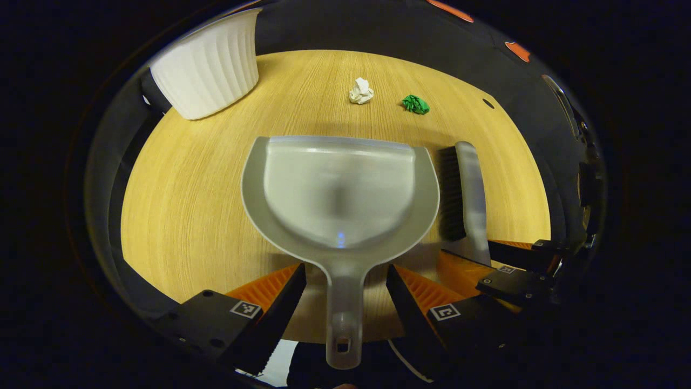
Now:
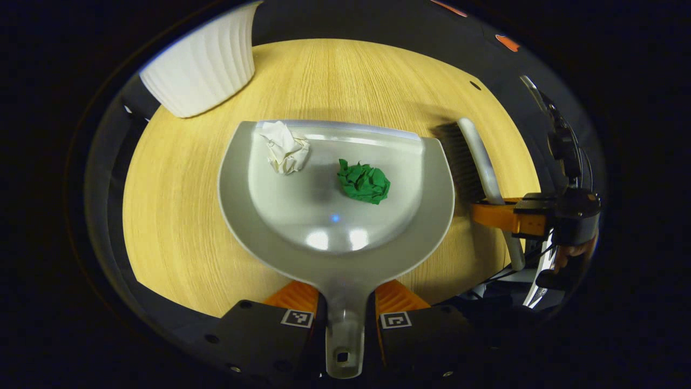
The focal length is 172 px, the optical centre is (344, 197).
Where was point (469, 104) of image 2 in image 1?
[478, 123]
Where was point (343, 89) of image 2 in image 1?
[337, 102]
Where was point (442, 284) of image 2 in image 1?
hidden
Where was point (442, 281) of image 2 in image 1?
hidden
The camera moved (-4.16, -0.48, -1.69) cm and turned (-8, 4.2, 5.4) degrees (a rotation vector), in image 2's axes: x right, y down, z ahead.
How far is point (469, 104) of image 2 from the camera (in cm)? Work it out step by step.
Same point in image 1: (478, 123)
Lens distortion: too large to triangulate
Estimated depth ~ 28.0 cm
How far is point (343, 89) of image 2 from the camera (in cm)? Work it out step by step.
Same point in image 1: (337, 102)
Lens distortion: too large to triangulate
Estimated depth ~ 22.0 cm
